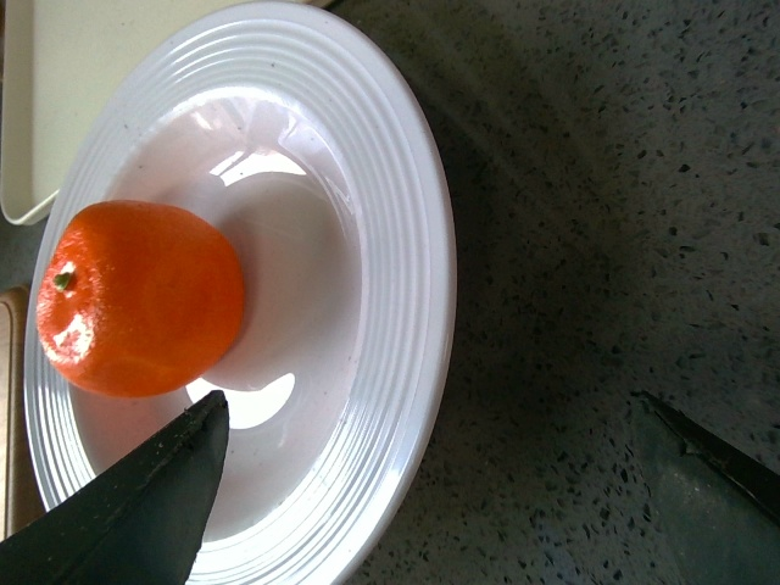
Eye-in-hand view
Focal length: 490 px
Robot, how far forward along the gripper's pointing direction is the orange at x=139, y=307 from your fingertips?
6 centimetres.
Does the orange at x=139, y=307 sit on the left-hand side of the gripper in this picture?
Yes.
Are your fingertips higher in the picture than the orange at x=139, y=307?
No.
